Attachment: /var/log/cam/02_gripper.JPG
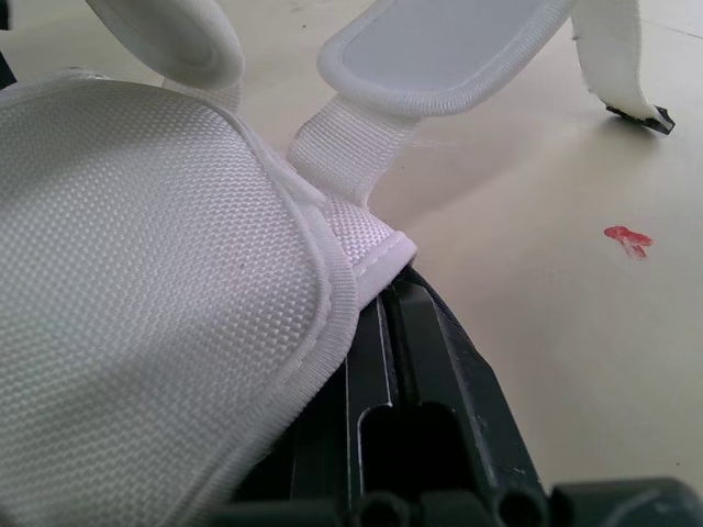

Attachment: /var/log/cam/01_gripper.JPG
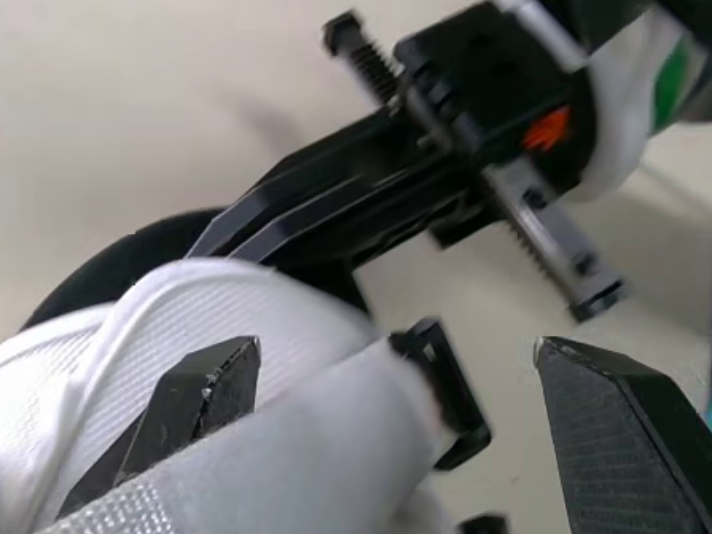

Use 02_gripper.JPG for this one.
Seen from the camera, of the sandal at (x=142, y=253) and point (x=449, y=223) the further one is point (x=449, y=223).
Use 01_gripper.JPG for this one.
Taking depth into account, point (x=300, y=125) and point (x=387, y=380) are 139 mm apart.
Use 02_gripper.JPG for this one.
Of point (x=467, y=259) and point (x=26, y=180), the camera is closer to point (x=26, y=180).
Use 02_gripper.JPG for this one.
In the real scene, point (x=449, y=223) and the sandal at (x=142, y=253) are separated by 87 mm, point to point.
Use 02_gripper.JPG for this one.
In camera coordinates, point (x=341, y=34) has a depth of 97 mm.
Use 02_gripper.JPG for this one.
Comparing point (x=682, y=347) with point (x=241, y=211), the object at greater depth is point (x=682, y=347).
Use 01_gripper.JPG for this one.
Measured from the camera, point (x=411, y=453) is 111 mm away.
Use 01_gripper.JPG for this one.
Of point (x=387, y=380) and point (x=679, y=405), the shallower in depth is point (x=679, y=405).
